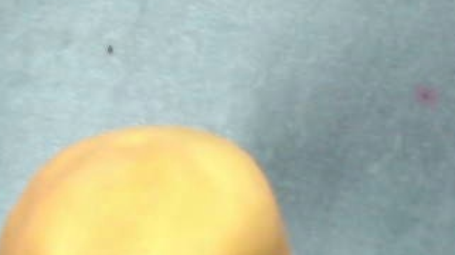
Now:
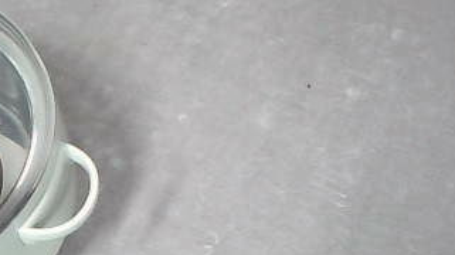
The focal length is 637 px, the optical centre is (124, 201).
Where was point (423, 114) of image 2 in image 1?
out of view
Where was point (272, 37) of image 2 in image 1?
out of view
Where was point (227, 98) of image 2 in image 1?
out of view
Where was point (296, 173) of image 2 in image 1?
out of view
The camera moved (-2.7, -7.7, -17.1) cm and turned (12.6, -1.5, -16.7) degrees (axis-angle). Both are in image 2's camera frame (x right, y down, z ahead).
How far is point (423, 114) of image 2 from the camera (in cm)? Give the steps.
Match in image 1: out of view, so can't triangulate
Estimated depth ≈ 58.6 cm
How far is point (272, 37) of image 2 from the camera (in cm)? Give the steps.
Match in image 1: out of view, so can't triangulate
Estimated depth ≈ 62.7 cm
